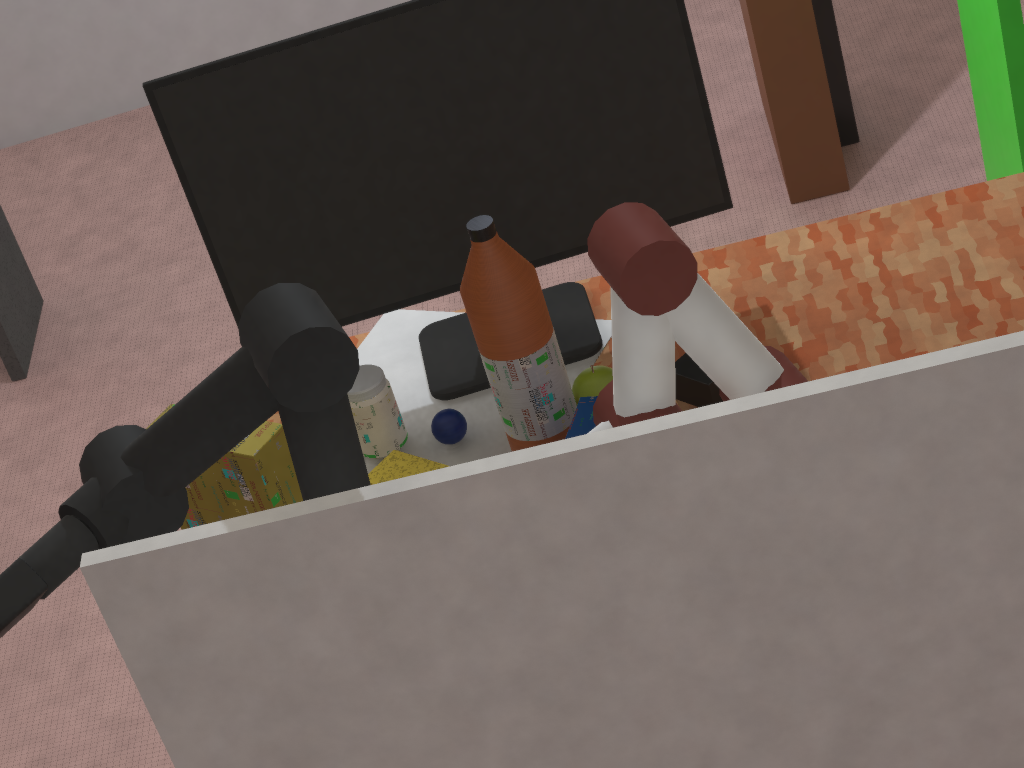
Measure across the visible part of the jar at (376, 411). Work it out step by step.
Real span ≈ 11.0 cm
Edges: (365, 365), (387, 454)
Span in the image = √((387 - 365)² + (454 - 365)²) = 92 px
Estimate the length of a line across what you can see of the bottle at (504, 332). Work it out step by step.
Real span ≈ 8.5 cm
Edges: (476, 341), (549, 318)
Span in the image = √((549 - 476)² + (341 - 318)²) = 77 px
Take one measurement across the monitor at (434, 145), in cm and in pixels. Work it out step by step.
Real span ≈ 61.9 cm
Edges: (195, 218), (699, 65)
Span in the image = √((699 - 195)² + (218 - 65)²) = 527 px
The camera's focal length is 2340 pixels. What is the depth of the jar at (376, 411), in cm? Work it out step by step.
Distance from the camera = focal length · real span / span in the image = 2340 · 11.0 / 92 = 279.8 cm
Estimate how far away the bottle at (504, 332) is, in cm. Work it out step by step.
Distance from the camera = focal length · real span / span in the image = 2340 · 8.5 / 77 = 258.3 cm
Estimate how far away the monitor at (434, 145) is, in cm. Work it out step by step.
Distance from the camera = focal length · real span / span in the image = 2340 · 61.9 / 527 = 274.9 cm
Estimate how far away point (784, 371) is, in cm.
233.9
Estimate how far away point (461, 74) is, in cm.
269.8
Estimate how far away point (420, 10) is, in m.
2.647
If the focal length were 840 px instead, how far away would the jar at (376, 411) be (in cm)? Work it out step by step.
Distance from the camera = focal length · real span / span in the image = 840 · 11.0 / 92 = 100.4 cm
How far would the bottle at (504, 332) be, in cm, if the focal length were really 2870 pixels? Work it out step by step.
Distance from the camera = focal length · real span / span in the image = 2870 · 8.5 / 77 = 316.8 cm
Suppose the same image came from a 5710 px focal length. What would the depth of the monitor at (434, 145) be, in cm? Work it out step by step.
Distance from the camera = focal length · real span / span in the image = 5710 · 61.9 / 527 = 670.7 cm
